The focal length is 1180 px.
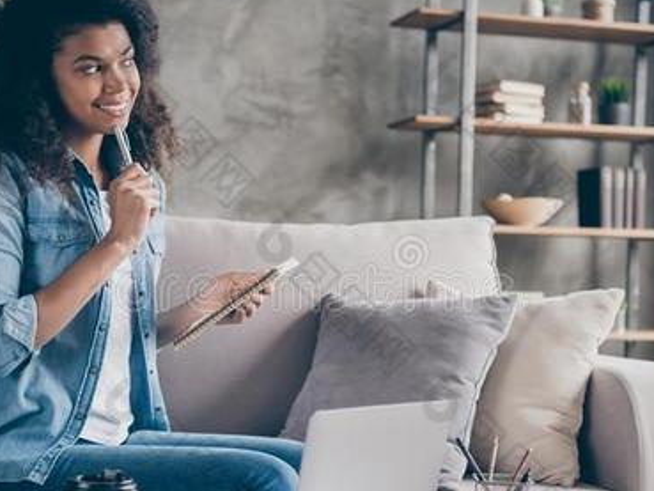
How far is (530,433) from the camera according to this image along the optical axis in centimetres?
229

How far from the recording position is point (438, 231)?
2673 millimetres

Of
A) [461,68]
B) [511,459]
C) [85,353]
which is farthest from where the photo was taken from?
[461,68]

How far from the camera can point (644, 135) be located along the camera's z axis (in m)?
4.30

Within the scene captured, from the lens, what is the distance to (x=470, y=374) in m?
2.28

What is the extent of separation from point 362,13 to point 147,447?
294 centimetres

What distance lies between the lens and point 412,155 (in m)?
4.48

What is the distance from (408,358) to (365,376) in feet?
0.30

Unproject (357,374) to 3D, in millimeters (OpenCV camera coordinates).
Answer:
(59, 254, 2311)

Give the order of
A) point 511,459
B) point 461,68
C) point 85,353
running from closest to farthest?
point 85,353, point 511,459, point 461,68

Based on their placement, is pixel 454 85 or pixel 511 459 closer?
pixel 511 459

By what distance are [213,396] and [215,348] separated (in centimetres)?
10

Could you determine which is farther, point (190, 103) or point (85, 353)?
point (190, 103)

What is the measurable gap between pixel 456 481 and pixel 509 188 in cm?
248

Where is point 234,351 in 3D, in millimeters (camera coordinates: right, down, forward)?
(-193, 222, 2466)

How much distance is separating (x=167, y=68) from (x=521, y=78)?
1.36 metres

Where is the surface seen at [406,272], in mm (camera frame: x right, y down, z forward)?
(176, 59, 2600)

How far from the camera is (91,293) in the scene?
178 centimetres

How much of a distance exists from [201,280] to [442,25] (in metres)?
2.09

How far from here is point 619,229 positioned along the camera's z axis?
4.25 m

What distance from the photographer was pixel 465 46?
405cm

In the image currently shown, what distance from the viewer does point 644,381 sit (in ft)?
7.35
